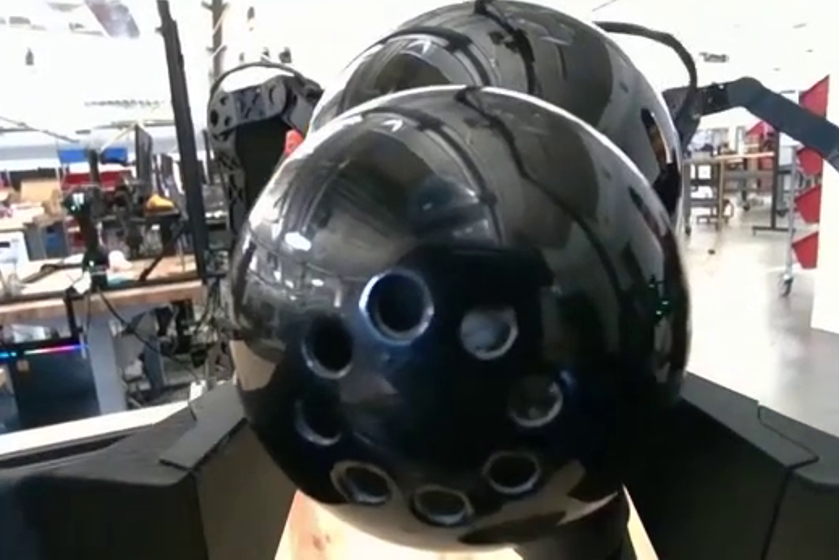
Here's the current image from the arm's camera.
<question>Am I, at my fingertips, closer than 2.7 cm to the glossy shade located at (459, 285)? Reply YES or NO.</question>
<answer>NO</answer>
